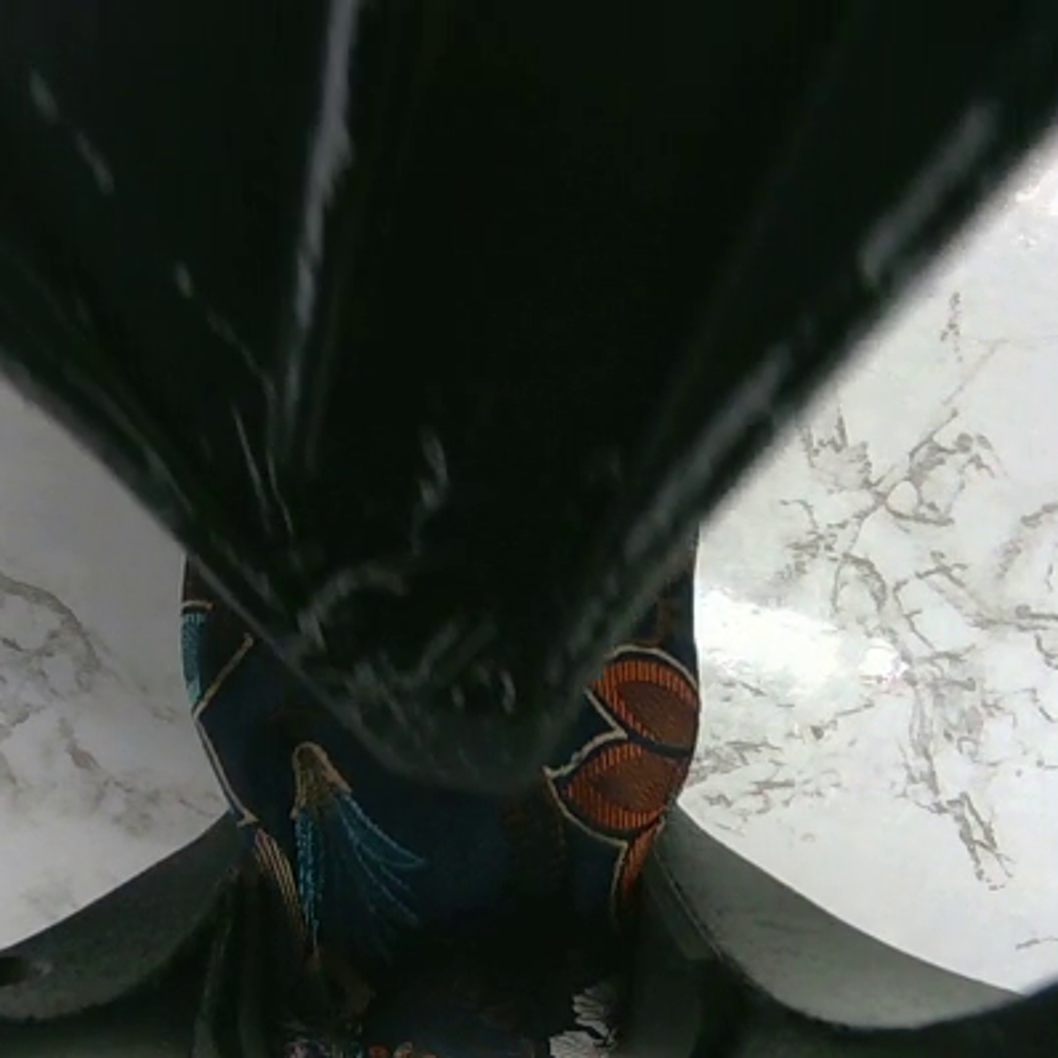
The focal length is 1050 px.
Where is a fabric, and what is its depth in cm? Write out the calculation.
Location: (450, 929)
Edges: (239, 826), (662, 822)
Span in the image = sqrt((662 - 239)^2 + (826 - 822)^2) = 423 px
Real span: about 4.1 cm
Distance = focal length * real span / span in the image = 1050 * 4.1 / 423 = 10.2 cm
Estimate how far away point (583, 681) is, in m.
0.074
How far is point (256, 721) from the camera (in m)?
0.098
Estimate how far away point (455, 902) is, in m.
0.101
